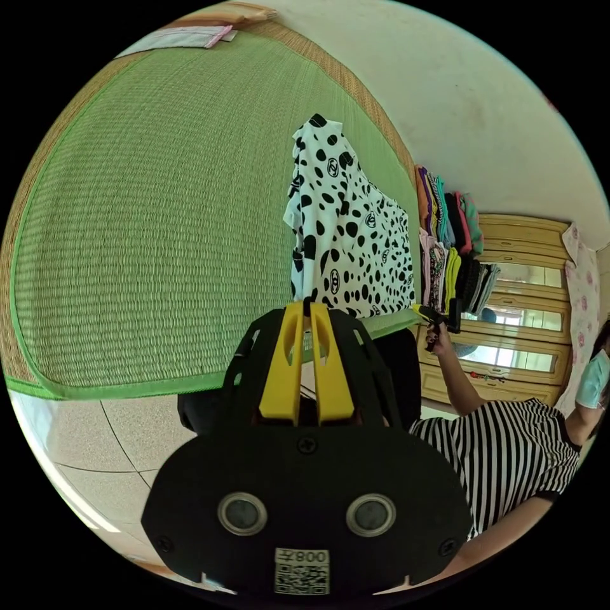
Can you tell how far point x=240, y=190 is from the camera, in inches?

6.9 inches

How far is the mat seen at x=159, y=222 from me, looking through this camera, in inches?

4.8 inches

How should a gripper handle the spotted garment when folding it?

Pinch the fabric gently by its edge and move it slowly so that it doesn't bunch up or snag.

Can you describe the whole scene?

In an indoor room, a spotted garment is spread on a green woven mat, with rows of colorful folded clothes nearby. A person in a striped top and a face mask is holding a gripper, and a wooden cabinet with reflective panels stands in the background. Black and yellow gripper parts fill the foreground.

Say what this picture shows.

A fisheye view shows a gripper with yellow fingers close to a black-and-white spotted garment on a green woven surface, with a person alongside.

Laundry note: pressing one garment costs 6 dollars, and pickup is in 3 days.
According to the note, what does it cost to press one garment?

6 dollars

